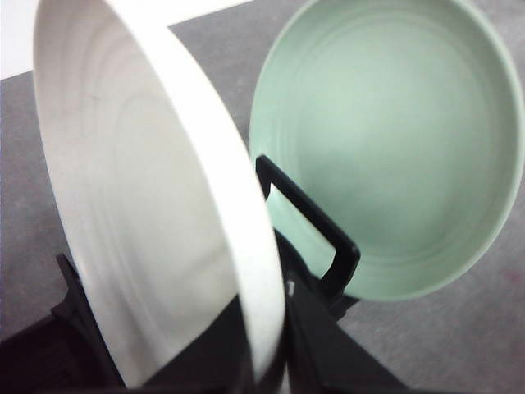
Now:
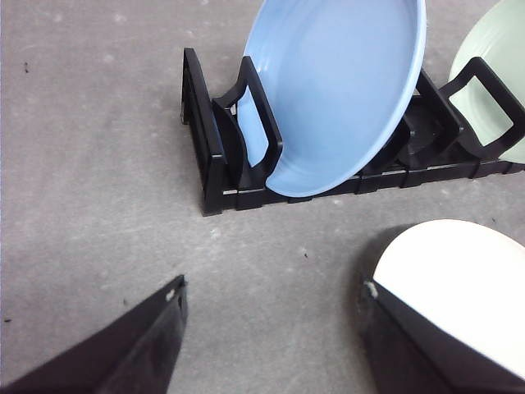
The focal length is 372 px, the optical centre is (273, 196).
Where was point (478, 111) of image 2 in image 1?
[300, 223]
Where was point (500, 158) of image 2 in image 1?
[346, 294]
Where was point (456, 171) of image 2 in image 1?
hidden
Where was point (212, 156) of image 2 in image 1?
out of view
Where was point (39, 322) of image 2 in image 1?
out of view
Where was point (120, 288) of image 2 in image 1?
out of view
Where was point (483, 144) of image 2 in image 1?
[319, 276]
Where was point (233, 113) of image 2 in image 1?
out of view
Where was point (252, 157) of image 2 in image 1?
out of view
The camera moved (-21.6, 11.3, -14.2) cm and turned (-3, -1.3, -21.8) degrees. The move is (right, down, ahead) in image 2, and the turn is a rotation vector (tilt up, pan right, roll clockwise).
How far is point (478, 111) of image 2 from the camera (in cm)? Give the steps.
In image 1: (300, 223)
Lens distortion: small
Corrected for the turn = (300, 223) rotated by (3, 1.3, 21.8) degrees = (300, 214)
Parallax in x = 300 - 478 = -178 px
Pixels from centre = 300 - 273 = 27 px
Depth = (focal length * move right - pixels from centre * move ahead) / parallax = (372 * (-21.6) - 27 * (-14.2)) / (-178) = (-8035.2 - (-383.4)) / (-178) = -7651.8 / (-178) = 43.0 cm
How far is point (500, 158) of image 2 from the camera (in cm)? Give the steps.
In image 1: (346, 294)
Lens distortion: small
Corrected for the turn = (346, 294) rotated by (3, 1.3, 21.8) degrees = (316, 296)
Parallax in x = 316 - 500 = -184 px
Pixels from centre = 316 - 273 = 43 px
Depth = (focal length * move right - pixels from centre * move ahead) / parallax = (372 * (-21.6) - 43 * (-14.2)) / (-184) = (-8035.2 - (-610.6)) / (-184) = -7424.6 / (-184) = 40.4 cm
